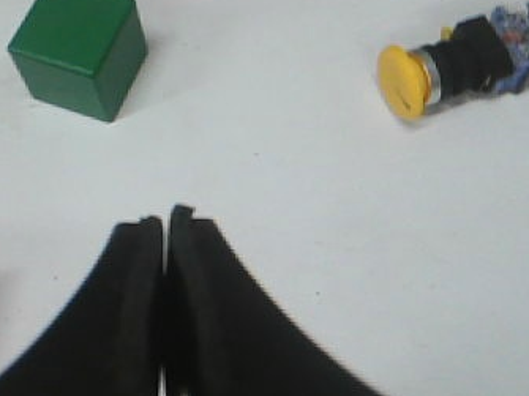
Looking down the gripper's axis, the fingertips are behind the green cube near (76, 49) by 25.1 cm.
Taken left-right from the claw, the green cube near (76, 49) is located 3.7 cm left.
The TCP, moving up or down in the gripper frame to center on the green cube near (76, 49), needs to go 3.5 cm down.
